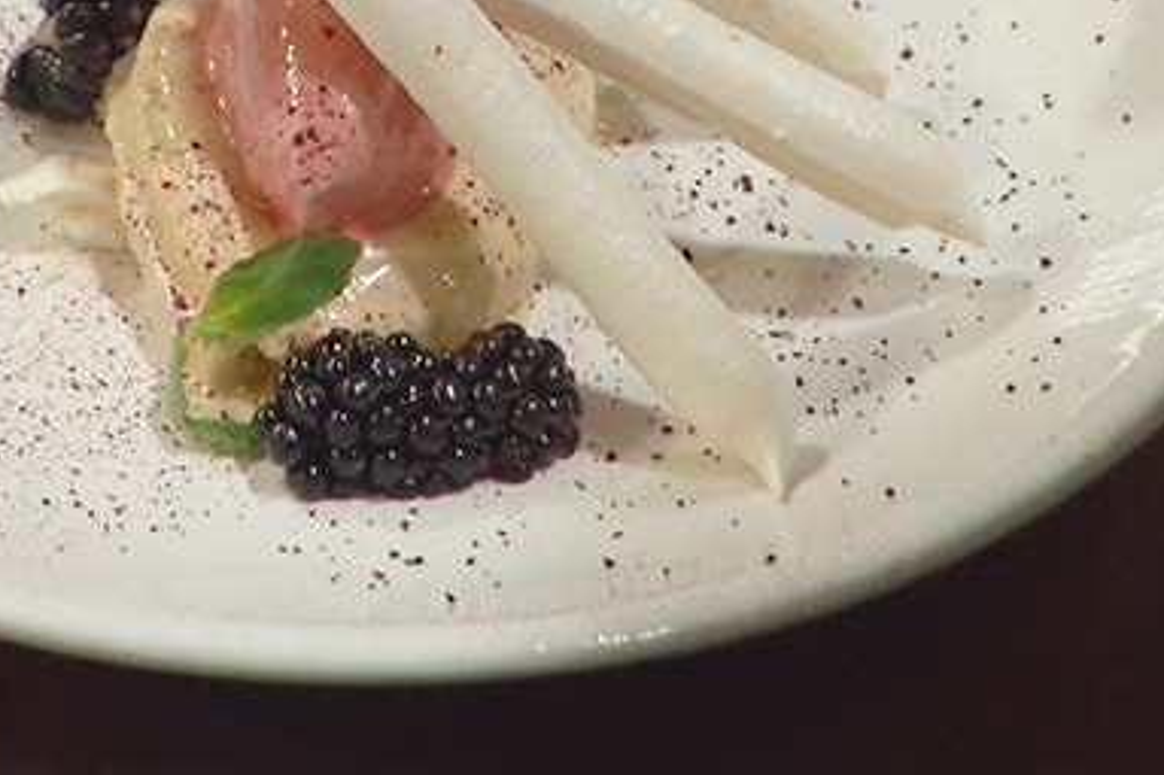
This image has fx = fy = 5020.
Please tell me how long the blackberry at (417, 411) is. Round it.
0.03 metres
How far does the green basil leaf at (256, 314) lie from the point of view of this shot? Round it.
0.54 metres
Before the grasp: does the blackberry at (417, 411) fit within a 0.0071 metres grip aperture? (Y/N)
N
